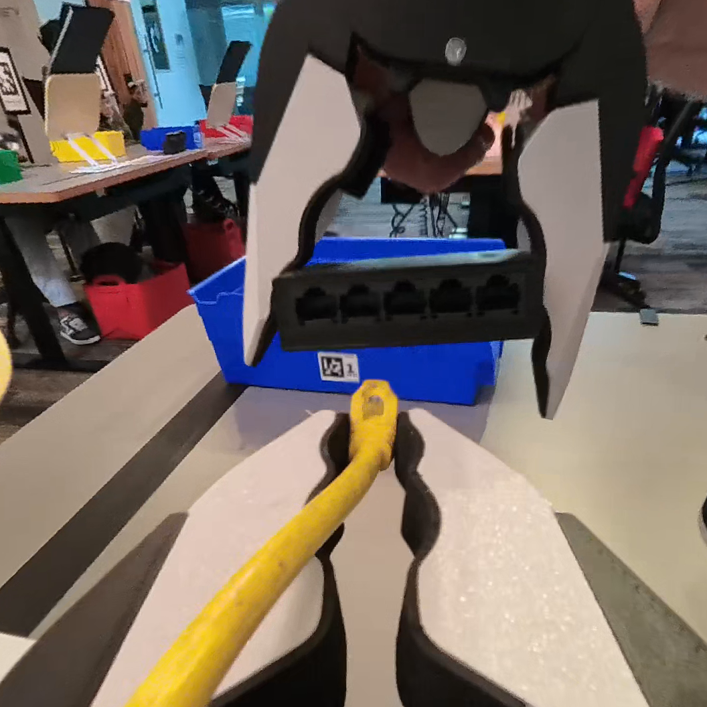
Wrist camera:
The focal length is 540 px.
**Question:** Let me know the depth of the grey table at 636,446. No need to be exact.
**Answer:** around 0.44 m

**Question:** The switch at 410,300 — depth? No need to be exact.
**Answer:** around 0.18 m

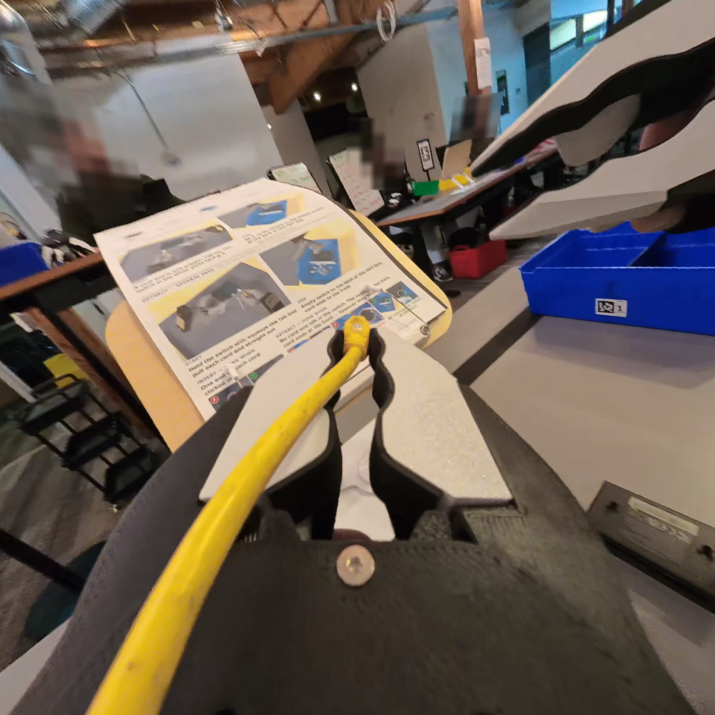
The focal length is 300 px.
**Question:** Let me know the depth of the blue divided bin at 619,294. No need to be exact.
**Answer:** around 0.46 m

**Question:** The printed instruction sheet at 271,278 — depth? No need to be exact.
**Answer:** around 0.35 m

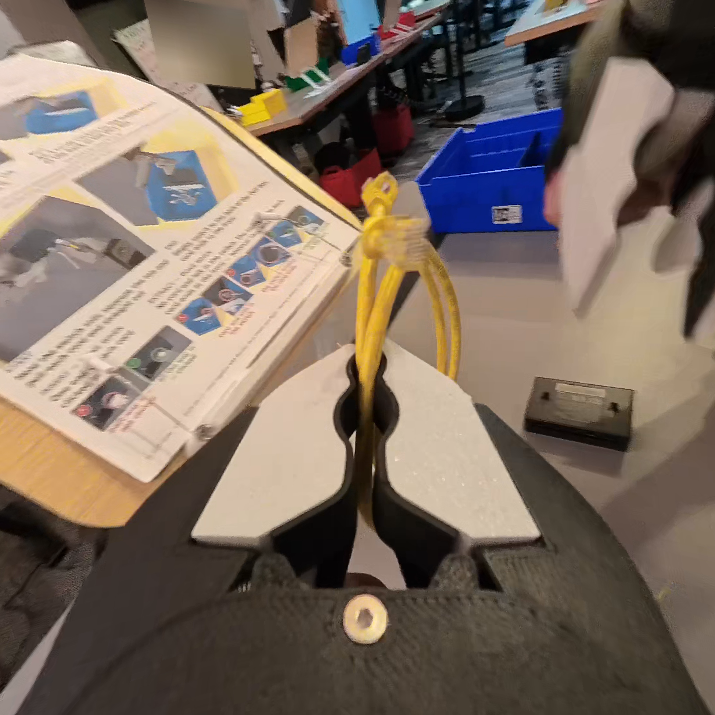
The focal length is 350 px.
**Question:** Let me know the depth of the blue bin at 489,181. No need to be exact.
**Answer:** around 0.53 m

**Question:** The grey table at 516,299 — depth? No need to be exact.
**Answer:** around 0.47 m

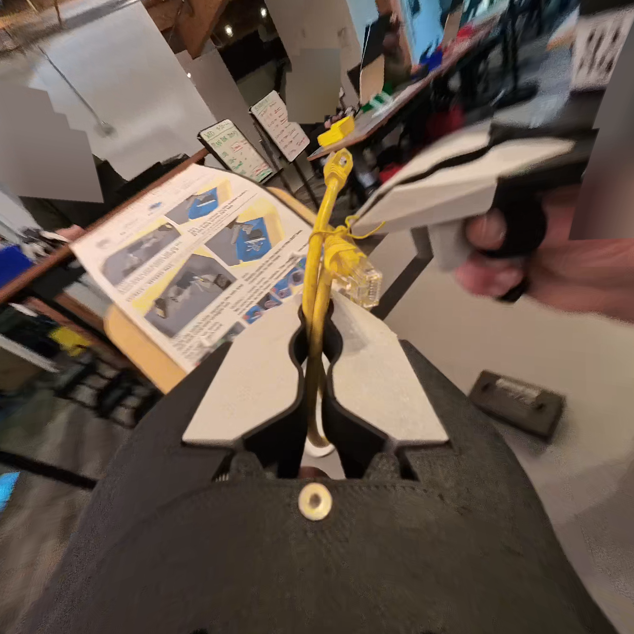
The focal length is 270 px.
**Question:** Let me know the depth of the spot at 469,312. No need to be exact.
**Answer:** around 0.45 m

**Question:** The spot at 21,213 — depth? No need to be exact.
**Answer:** around 2.67 m

